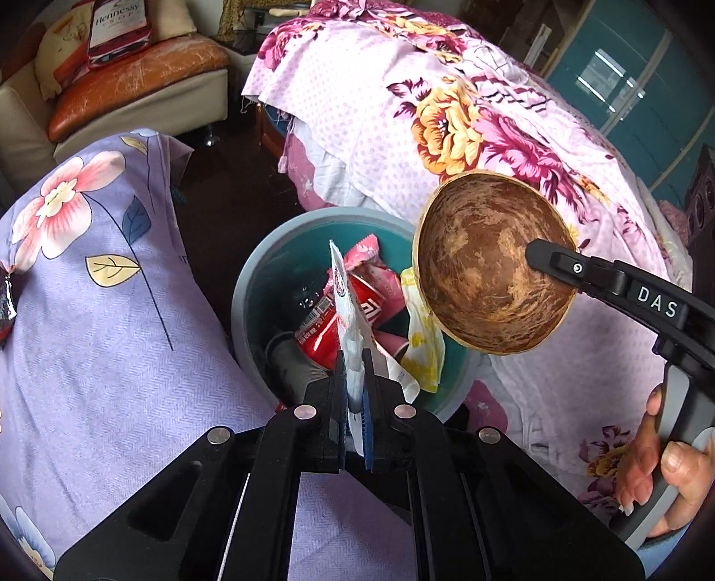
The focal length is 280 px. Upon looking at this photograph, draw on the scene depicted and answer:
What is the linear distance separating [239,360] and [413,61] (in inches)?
16.33

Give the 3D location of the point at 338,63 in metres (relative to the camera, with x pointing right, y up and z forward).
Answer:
(-0.017, 0.326, 0.294)

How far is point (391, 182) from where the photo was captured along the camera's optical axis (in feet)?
1.131

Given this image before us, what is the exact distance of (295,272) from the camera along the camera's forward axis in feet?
0.993

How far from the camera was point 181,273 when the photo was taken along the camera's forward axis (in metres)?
0.172

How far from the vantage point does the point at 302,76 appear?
1.118 ft

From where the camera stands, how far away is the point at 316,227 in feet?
0.898

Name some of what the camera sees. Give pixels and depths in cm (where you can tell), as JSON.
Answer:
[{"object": "thin white printed wrapper", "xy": [346, 313], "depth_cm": 11.4}, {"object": "teal bin", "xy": [250, 285], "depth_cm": 22.3}, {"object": "floral bed cover", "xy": [447, 112], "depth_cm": 24.7}, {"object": "yellow wrapper", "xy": [419, 339], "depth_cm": 26.0}, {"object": "red can", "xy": [330, 330]}]

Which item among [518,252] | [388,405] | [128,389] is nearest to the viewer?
[388,405]

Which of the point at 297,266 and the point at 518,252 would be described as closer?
the point at 518,252

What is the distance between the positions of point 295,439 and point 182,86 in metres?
0.960

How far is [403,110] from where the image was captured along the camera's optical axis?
0.898 feet

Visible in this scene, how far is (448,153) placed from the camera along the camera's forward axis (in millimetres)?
260

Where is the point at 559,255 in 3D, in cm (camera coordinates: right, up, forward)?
(11.7, 2.0, 12.0)

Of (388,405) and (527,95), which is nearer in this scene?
(388,405)

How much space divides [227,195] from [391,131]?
715 millimetres

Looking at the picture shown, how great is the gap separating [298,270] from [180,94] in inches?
31.26

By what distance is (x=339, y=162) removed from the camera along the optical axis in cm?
38.9
